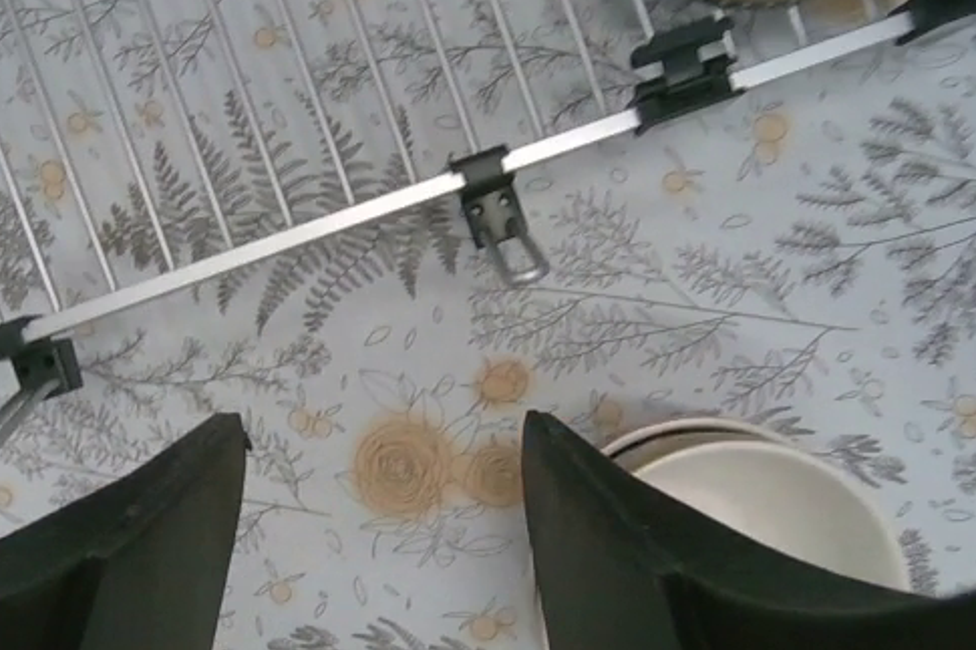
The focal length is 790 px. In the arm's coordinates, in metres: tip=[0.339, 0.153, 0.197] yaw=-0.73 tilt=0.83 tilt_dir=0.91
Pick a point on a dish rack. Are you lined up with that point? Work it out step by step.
Dish rack: pixel (691, 59)
Going straight down, the gripper lands at: (424, 354)
Gap right in the image ≈ 0.085 m
Gap up in the image ≈ 0.096 m
Image right, in the arm's axes = (cos(yaw), sin(yaw)) = (cos(-0.73), sin(-0.73)) = (0.745, -0.667)
Image up, in the arm's axes = (-sin(yaw), cos(yaw)) = (0.667, 0.745)
Move = gap right · image right + gap up · image up = 0.085 · (0.745, -0.667) + 0.096 · (0.667, 0.745) = (0.127, 0.015) m
Target = tip + move = (0.339, 0.153) + (0.127, 0.015) = (0.466, 0.168) m
Distance to move = √(0.127² + 0.015²) = 0.128 m
Lined up (within 0.02 m)? 0.128 ≥ 0.02, so no
